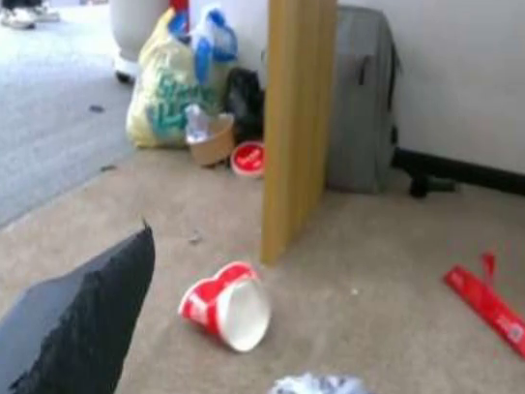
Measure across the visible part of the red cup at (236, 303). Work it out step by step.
True size ≈ 12.7 cm
Edge pixels: (201, 281), (268, 324)
Size in the image = √((268 − 201)² + (324 − 281)²) = 80 px
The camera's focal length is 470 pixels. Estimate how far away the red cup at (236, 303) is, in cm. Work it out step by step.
Distance from the camera = focal length × true size ÷ size in the image = 470 × 12.7 ÷ 80 = 74.6 cm
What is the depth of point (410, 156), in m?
1.464
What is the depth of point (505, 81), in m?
1.330
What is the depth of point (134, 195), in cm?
118.7
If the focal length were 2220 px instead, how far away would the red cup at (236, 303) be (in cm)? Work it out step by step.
Distance from the camera = focal length × true size ÷ size in the image = 2220 × 12.7 ÷ 80 = 352.4 cm
